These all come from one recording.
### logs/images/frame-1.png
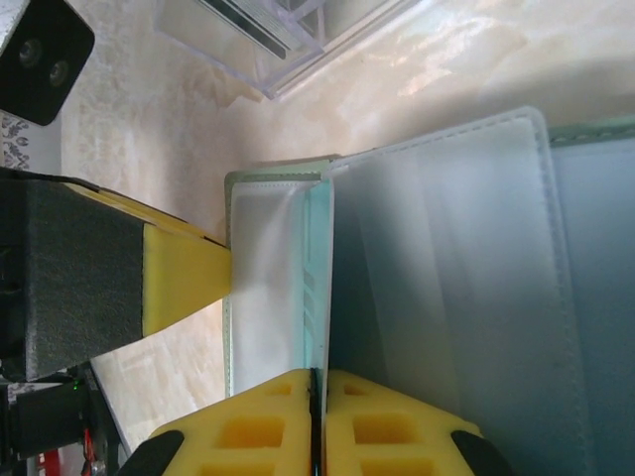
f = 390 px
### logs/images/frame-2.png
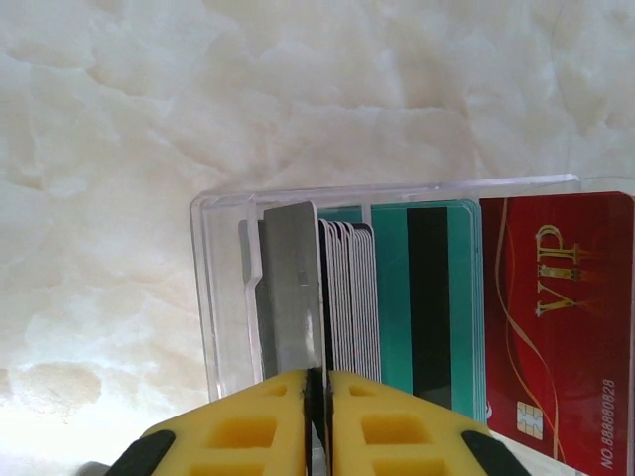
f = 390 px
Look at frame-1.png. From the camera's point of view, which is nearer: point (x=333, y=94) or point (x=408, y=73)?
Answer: Between point (x=333, y=94) and point (x=408, y=73), the lens is nearest to point (x=408, y=73).
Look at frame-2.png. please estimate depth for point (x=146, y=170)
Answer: The z-distance from the camera to point (x=146, y=170) is 14.4 centimetres.
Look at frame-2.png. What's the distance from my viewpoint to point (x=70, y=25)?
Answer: The camera sees point (x=70, y=25) at a depth of 13.4 centimetres.
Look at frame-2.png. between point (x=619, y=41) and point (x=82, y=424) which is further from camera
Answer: Out of point (x=619, y=41) and point (x=82, y=424), the one further from the camera is point (x=619, y=41).
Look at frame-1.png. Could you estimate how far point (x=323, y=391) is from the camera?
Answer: Point (x=323, y=391) is at a depth of 7.6 centimetres.
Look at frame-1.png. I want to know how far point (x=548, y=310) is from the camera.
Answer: Measured from the camera, point (x=548, y=310) is 6.8 centimetres away.
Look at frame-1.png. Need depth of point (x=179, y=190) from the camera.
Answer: The distance between the camera and point (x=179, y=190) comes out to 20.9 centimetres.
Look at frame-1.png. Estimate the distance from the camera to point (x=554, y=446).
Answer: As far as I can tell, point (x=554, y=446) is 6.8 centimetres from the camera.
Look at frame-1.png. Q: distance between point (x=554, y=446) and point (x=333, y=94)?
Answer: The distance separating point (x=554, y=446) and point (x=333, y=94) is roughly 9.9 centimetres.
